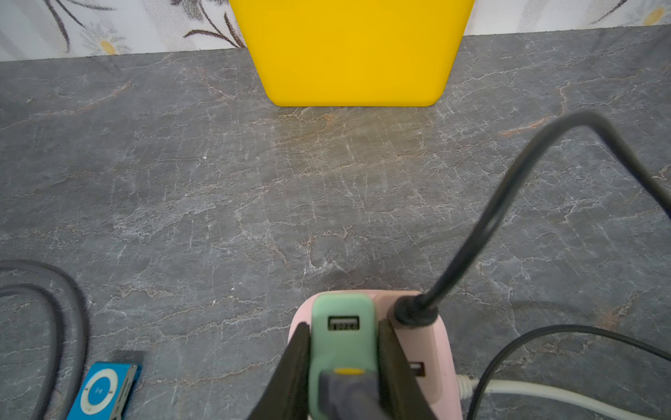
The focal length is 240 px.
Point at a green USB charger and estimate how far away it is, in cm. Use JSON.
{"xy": [343, 336], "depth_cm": 8.0}
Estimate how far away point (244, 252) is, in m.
0.204
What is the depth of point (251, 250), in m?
0.204
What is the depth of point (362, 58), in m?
0.225
